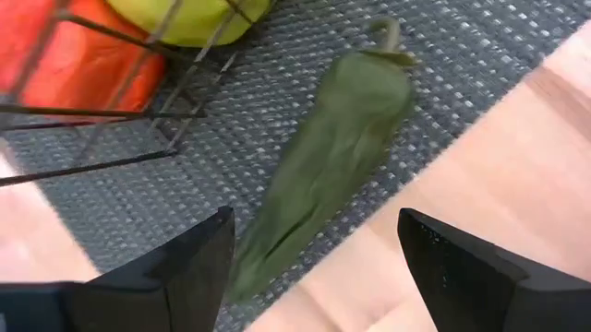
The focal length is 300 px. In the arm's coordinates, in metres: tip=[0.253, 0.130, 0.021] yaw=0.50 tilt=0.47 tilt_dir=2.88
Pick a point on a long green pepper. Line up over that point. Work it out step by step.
Long green pepper: at (333, 138)
Spot straight below the gripper: (327, 213)
Offset right in the picture ≈ 0.003 m
Offset up in the picture ≈ 0.029 m
Picture right, in the arm's axes = (cos(yaw), sin(yaw)) = (cos(0.50), sin(0.50)) = (0.878, 0.479)
Picture up, in the arm's axes = (-sin(yaw), cos(yaw)) = (-0.479, 0.878)
Move = offset right * picture right + offset up * picture up = 0.003 * (0.878, 0.479) + 0.029 * (-0.479, 0.878) = (-0.011, 0.027) m
Target = tip + move = (0.253, 0.130) + (-0.011, 0.027) = (0.242, 0.157) m
Length of the move = sqrt((-0.011)^2 + 0.027^2) = 0.029 m
Already lined up (within 0.02 m)? 0.029 >= 0.02, so no
